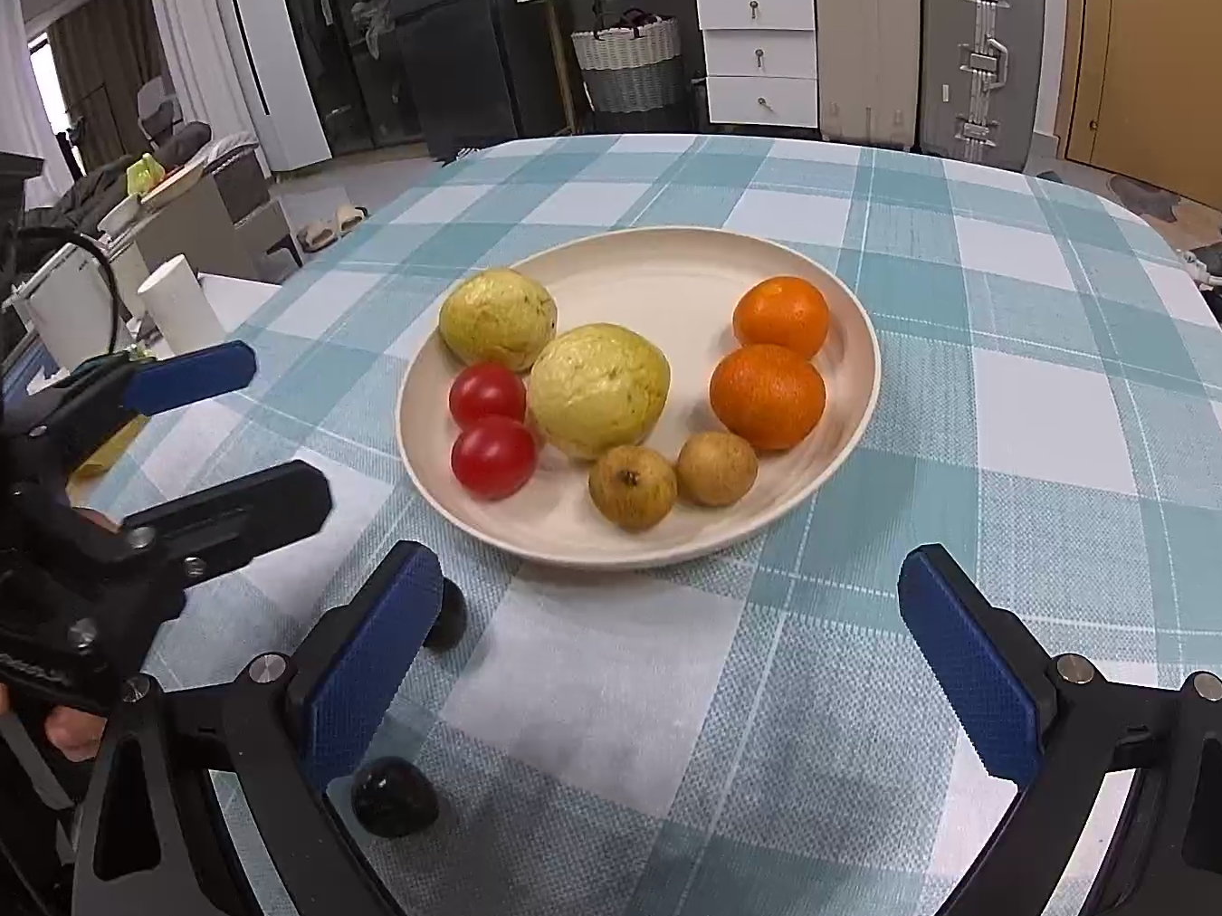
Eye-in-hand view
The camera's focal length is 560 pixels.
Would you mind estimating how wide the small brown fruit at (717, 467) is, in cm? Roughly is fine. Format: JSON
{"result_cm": 3}
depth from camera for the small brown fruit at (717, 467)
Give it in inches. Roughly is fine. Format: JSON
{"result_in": 8}
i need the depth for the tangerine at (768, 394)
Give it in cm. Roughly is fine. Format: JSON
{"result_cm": 20}
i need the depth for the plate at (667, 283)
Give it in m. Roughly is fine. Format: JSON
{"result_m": 0.32}
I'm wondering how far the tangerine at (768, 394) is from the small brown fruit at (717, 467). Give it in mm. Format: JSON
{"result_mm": 35}
